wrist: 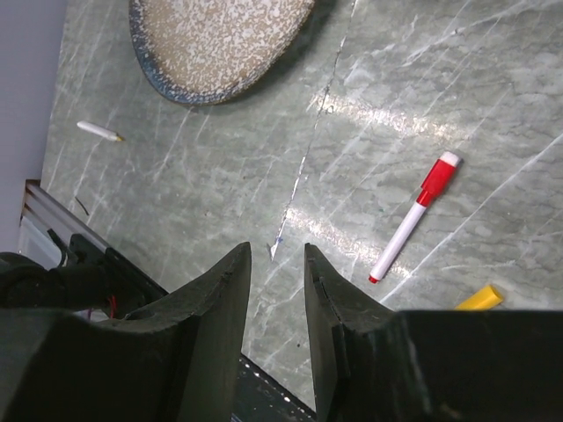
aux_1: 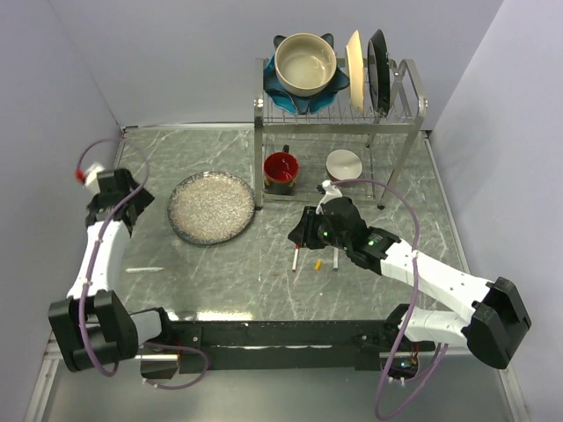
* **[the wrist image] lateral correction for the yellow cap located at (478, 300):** Right by 5 in.
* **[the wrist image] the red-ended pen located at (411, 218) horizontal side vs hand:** Right.
